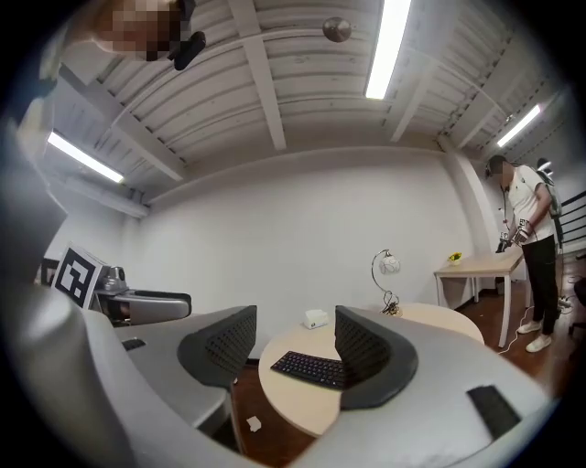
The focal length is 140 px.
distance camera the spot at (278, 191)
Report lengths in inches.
66.0
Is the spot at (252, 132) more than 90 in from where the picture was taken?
no
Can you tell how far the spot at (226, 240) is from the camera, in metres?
1.597
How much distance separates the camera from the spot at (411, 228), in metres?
1.451
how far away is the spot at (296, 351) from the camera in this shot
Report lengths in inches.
20.5
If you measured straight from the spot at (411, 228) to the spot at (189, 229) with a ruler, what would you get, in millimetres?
2978
